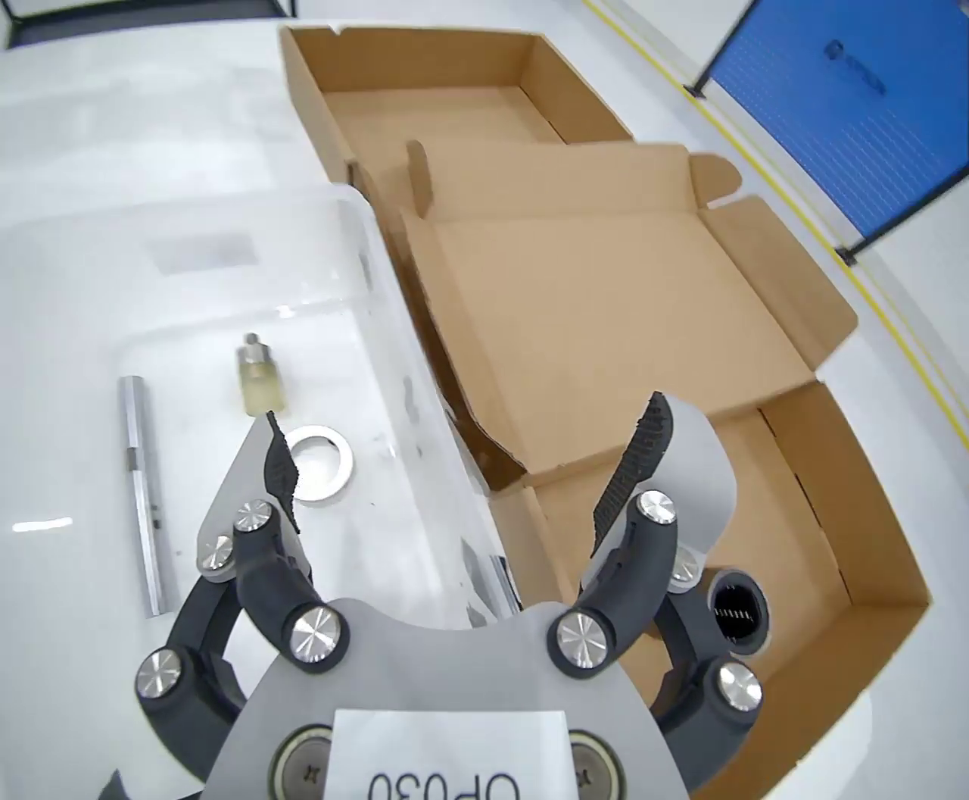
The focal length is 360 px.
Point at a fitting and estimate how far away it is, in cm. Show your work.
Pixel: (259, 379)
Endpoints: (238, 377), (277, 370)
Size in the image = √((277 − 238)² + (377 − 370)²) = 40 px
True size ≈ 2.6 cm
Depth = focal length × true size / size in the image = 360 × 2.6 / 40 = 23.4 cm
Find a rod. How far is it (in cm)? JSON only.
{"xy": [139, 492], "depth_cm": 22.0}
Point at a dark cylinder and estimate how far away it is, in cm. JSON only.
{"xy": [738, 611], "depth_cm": 21.7}
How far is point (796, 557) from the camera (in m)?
0.312
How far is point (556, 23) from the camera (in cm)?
213.6
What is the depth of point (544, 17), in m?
2.136
